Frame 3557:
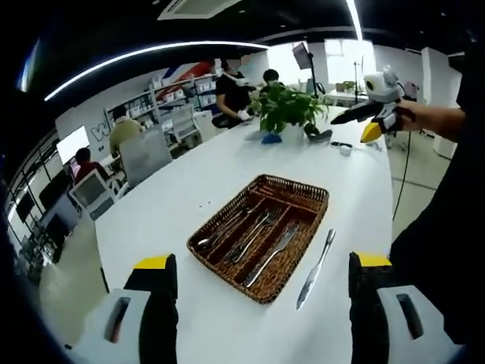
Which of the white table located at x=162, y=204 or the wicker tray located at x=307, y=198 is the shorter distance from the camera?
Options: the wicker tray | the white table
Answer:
the wicker tray
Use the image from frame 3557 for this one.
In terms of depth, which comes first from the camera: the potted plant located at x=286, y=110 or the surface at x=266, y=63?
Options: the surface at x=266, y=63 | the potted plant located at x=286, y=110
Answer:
the potted plant located at x=286, y=110
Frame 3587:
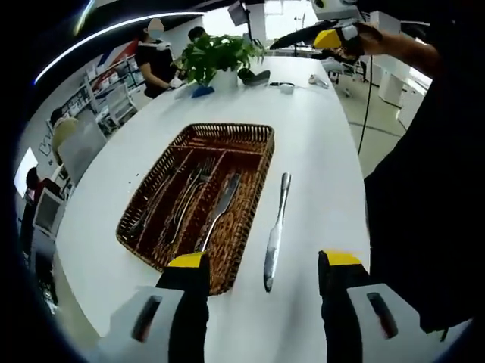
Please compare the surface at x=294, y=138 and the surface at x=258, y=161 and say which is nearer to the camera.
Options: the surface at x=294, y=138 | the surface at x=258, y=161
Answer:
the surface at x=258, y=161
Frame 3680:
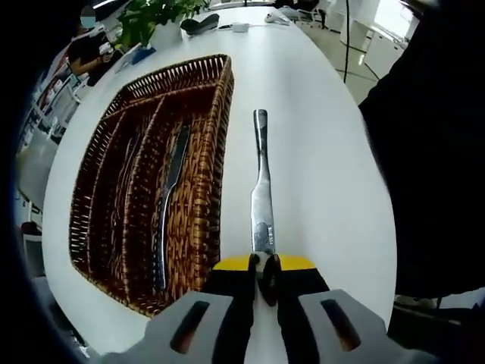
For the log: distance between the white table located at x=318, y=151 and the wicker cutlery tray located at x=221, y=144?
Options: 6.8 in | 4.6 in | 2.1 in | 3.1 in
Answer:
4.6 in
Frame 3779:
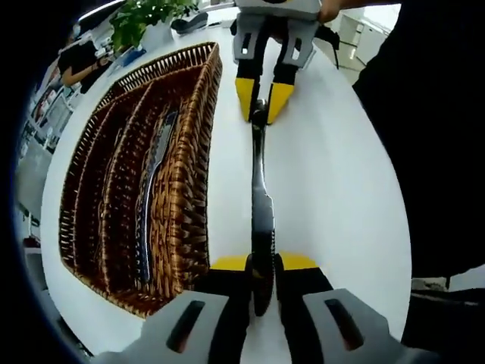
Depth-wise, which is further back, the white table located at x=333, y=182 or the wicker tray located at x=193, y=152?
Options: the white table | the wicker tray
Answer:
the white table
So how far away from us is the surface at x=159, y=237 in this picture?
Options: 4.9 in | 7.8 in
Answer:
4.9 in
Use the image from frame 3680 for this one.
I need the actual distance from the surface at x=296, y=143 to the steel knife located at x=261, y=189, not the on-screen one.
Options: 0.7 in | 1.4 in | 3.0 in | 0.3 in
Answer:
3.0 in
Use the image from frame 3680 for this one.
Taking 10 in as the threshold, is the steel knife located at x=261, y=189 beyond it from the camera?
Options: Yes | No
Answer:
No
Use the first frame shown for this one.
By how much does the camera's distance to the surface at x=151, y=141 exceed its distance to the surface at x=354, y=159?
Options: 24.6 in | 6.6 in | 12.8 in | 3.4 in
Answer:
24.6 in
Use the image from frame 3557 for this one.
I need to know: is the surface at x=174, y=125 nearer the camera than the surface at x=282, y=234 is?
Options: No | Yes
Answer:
No
